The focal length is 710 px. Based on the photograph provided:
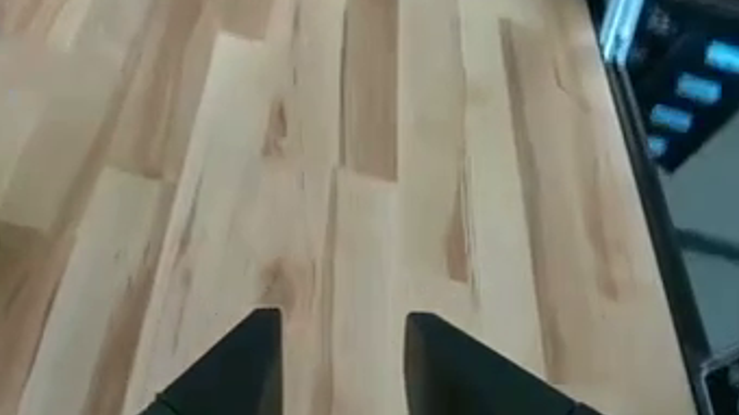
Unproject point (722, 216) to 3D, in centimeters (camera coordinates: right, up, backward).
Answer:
(97.9, -2.6, -207.9)

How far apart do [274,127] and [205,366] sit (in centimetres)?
37.7

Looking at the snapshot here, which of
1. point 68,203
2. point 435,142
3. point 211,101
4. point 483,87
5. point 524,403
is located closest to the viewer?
point 524,403

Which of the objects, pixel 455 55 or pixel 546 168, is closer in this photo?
pixel 546 168

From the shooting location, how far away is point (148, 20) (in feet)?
1.548

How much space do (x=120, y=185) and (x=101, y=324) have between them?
88 millimetres

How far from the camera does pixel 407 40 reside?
55.2 cm

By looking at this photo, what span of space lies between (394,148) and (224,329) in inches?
7.16

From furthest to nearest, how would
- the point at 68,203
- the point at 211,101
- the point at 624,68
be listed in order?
the point at 624,68 > the point at 211,101 > the point at 68,203

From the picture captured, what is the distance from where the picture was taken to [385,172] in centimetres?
45.6

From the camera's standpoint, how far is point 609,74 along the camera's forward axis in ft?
2.011

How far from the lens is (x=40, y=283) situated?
331 mm

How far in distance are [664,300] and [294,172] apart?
24.9 centimetres

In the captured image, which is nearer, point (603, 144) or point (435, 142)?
point (435, 142)

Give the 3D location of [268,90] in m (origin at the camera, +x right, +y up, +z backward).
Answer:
(-0.069, 0.078, -0.468)

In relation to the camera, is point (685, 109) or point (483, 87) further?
point (685, 109)

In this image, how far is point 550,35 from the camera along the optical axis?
2.042ft

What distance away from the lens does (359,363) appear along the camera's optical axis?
36.6 cm

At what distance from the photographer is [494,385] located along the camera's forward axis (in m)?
0.081

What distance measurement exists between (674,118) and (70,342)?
697mm

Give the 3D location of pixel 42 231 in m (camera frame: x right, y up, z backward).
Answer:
(-0.170, -0.012, -0.348)

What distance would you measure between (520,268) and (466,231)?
4.0 cm

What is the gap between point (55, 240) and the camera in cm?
34.9
